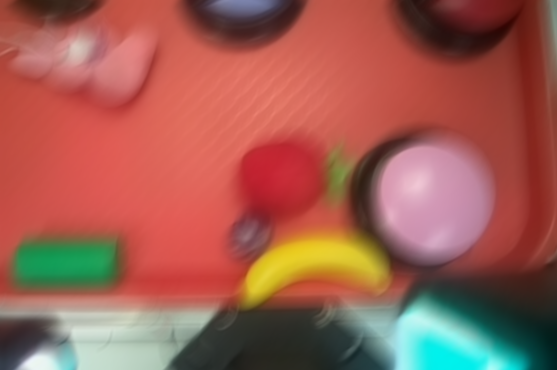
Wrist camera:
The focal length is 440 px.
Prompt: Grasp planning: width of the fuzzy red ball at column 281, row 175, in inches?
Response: Roughly 2.0 inches.

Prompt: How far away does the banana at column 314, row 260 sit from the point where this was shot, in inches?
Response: Roughly 10.4 inches.

